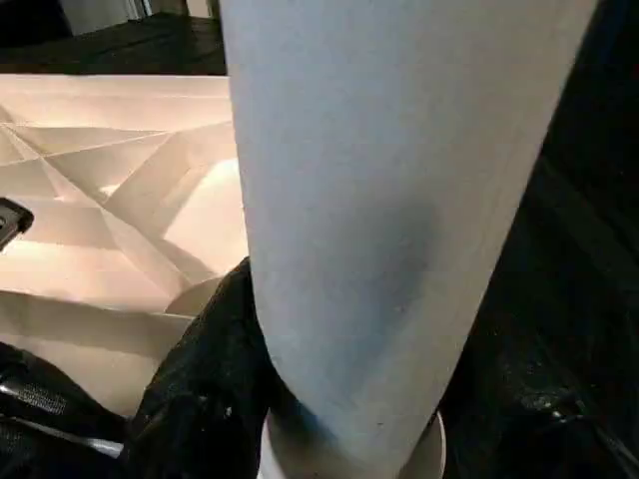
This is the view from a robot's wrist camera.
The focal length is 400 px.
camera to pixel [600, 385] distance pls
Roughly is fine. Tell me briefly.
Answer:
The camera is 192mm from pixel [600, 385].
